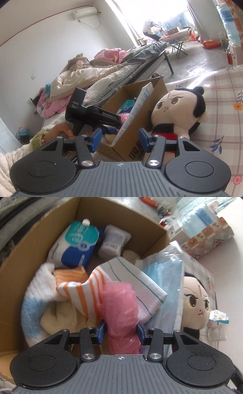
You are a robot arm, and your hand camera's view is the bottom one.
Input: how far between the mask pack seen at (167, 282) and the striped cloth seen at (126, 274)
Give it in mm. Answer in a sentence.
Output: Between the mask pack seen at (167, 282) and the striped cloth seen at (126, 274), the distance is 62mm.
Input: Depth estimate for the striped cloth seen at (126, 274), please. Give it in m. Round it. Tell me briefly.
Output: The striped cloth seen at (126, 274) sits 0.16m from the camera.
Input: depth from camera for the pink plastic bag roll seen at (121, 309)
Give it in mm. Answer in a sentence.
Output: Measured from the camera, the pink plastic bag roll seen at (121, 309) is 122mm away.
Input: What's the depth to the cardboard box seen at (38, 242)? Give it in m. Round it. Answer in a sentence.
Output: Seen from the camera, the cardboard box seen at (38, 242) lies at a depth of 0.11m.
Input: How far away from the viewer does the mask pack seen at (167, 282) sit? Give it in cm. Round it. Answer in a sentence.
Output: Relative to the camera, the mask pack seen at (167, 282) sits at a depth of 16cm.
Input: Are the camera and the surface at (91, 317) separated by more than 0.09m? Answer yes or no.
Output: yes
